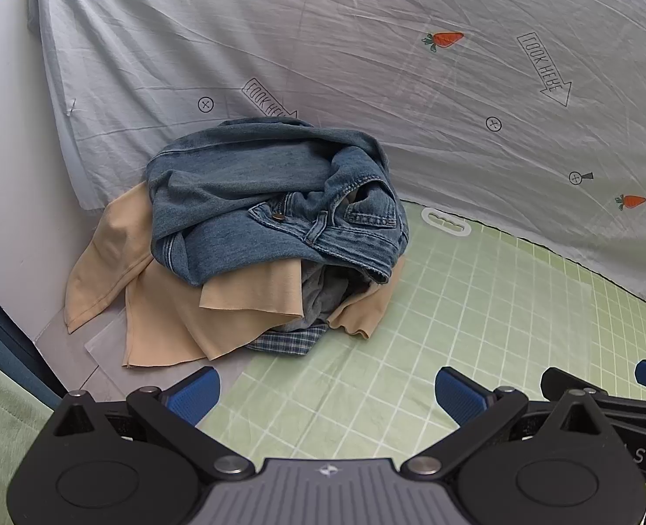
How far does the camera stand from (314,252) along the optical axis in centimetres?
34.9

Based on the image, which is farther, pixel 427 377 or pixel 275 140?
pixel 275 140

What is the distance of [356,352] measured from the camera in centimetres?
38.5

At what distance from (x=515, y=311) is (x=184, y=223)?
0.47 metres

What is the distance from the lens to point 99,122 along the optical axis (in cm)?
32.1

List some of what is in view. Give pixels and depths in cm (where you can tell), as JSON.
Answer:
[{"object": "white wall", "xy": [8, 171]}, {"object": "green grid mat", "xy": [481, 323], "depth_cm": 41.6}, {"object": "beige garment", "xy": [161, 315], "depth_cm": 38.3}, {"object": "white handle cut-out", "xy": [446, 222], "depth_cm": 57.5}, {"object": "pale grey sheet", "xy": [416, 105], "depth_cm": 52.7}, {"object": "grey garment", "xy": [323, 293], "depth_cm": 39.8}]

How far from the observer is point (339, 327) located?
0.40 metres

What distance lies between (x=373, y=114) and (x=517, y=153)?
27.5 centimetres

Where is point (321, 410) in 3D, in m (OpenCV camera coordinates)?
(-0.002, 0.162, 0.331)

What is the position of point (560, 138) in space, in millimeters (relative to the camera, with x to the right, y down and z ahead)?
(424, -236, 444)

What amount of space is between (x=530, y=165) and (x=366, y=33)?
1.240ft

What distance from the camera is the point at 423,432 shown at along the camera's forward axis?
311mm

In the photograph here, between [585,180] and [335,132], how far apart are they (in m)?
0.48

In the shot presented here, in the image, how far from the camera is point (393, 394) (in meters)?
0.35

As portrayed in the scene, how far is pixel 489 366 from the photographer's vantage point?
14.49 inches

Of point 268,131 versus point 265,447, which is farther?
point 268,131

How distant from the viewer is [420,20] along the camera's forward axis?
1.426ft

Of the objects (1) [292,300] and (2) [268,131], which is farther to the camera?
(2) [268,131]
